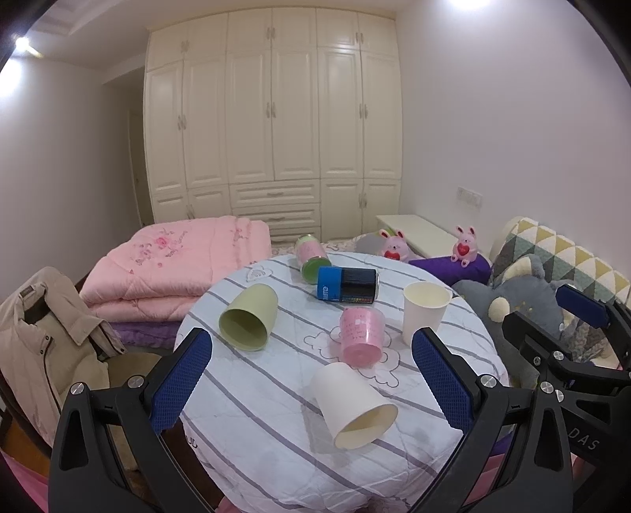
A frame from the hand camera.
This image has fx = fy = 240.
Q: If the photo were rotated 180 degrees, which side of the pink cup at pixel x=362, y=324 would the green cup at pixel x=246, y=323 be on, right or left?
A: Right.
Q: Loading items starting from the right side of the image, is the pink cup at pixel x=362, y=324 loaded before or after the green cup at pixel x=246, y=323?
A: Before.
